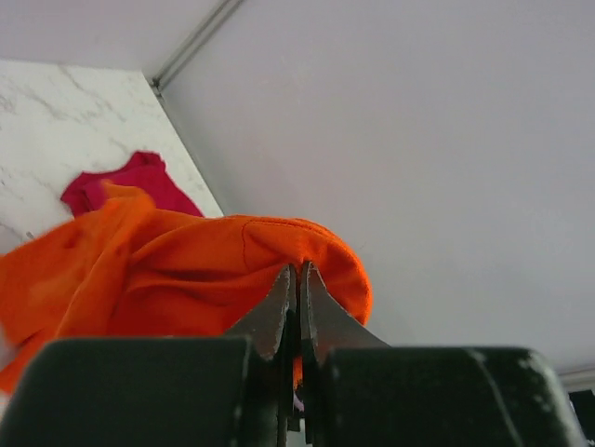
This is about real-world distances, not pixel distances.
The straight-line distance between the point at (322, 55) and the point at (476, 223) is 46.2 cm.
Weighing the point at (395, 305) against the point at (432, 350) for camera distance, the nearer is the point at (432, 350).
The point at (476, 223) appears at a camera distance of 71.4 cm.
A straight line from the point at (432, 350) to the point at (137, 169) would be 76.7 cm long.
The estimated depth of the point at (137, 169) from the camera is 71.2 cm.
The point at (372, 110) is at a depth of 73.9 cm.
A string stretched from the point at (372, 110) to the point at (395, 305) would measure 44.0 cm.
